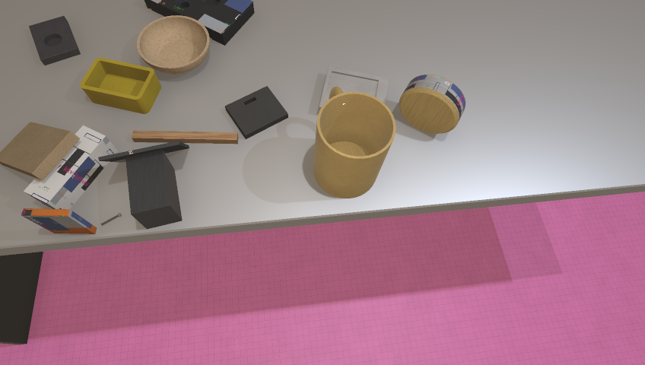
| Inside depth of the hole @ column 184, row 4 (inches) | 0.4 |
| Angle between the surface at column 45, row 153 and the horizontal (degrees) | 24 |
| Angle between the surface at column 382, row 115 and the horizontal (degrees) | 90 |
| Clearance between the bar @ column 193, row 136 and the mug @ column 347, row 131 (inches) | 4.3 |
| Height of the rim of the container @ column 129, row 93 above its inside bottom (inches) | 1.1 |
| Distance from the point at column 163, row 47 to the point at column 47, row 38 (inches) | 6.7 |
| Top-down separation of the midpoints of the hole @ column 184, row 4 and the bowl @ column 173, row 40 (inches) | 3.4 |
